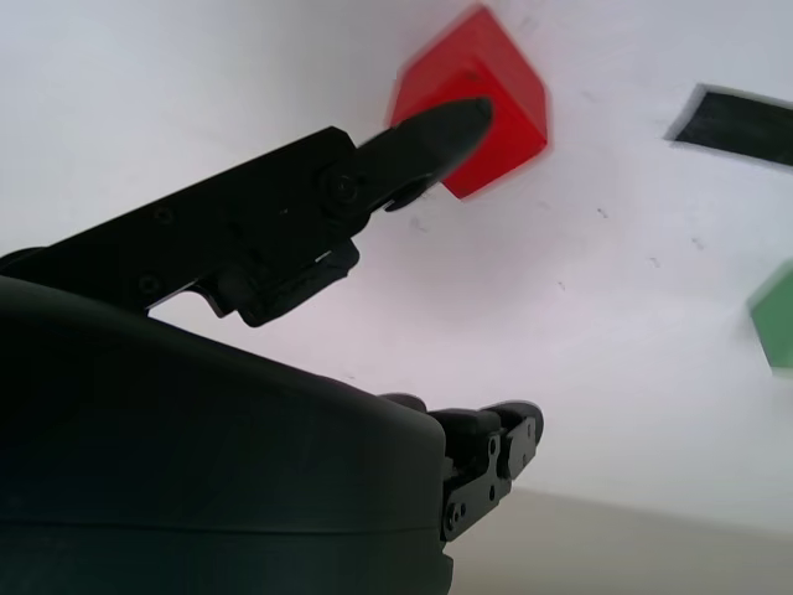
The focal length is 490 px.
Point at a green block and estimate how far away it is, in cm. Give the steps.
Pixel: (772, 303)
Opposite edges: (771, 278), (771, 366)
Size in pixels = 366 − 278 = 88 px
Physical size ≈ 5.4 cm
Distance = focal length × physical size ÷ size in pixels = 490 × 5.4 ÷ 88 = 30.1 cm
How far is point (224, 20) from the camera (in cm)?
22.5
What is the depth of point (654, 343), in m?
0.373
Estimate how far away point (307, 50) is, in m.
0.229
